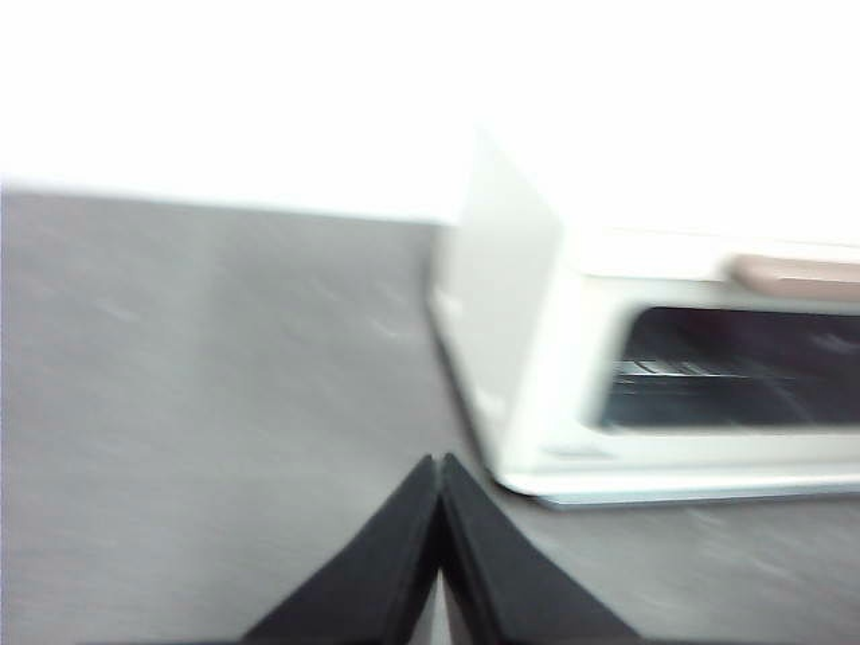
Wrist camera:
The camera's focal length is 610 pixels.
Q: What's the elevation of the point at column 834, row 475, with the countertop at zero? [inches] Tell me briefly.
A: Its height is 1.0 inches.
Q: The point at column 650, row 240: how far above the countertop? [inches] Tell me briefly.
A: Its height is 7.6 inches.
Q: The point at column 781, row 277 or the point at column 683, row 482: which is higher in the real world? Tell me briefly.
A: It's the point at column 781, row 277.
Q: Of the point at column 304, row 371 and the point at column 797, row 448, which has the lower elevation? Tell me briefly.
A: The point at column 304, row 371 is lower.
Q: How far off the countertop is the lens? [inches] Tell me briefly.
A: The camera is at 11.7 inches.
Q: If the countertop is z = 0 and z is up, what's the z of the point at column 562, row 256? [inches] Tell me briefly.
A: It's 7.1 inches up.
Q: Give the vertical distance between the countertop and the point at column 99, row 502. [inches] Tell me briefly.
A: It's 0.0 inches up.
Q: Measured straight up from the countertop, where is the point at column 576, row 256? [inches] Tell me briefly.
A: It's 7.2 inches up.
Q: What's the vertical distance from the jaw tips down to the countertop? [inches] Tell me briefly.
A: The drop is 8.1 inches.
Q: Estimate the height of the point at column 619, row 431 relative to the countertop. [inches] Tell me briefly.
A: It's 2.6 inches up.
